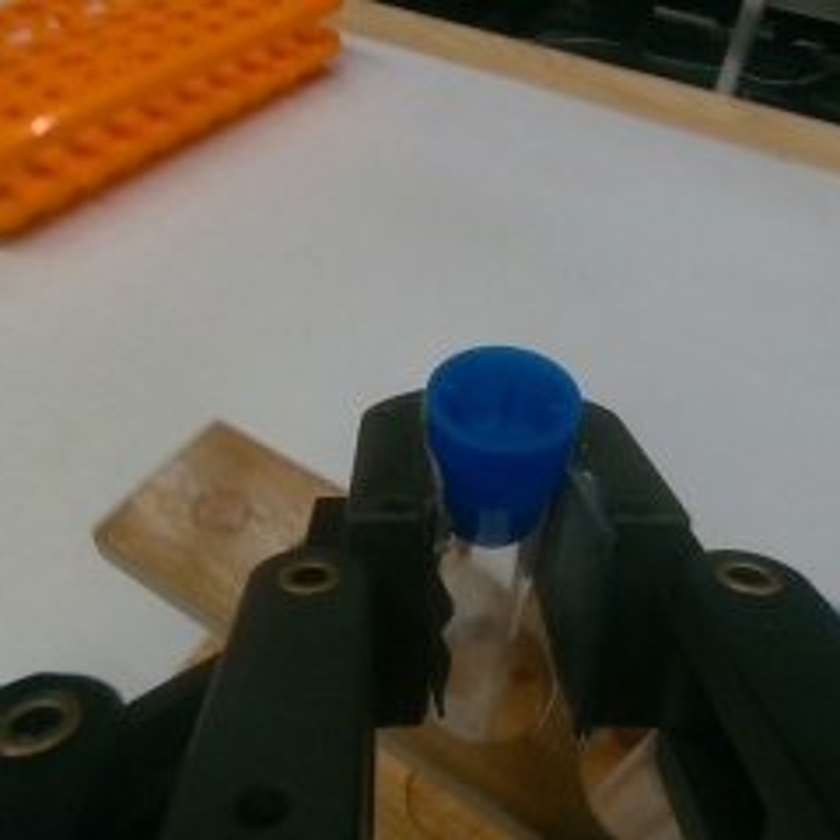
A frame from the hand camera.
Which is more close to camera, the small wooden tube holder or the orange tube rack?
the small wooden tube holder
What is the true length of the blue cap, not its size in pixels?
around 2 centimeters
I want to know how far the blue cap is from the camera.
around 9 centimeters
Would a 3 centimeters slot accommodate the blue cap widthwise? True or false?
true
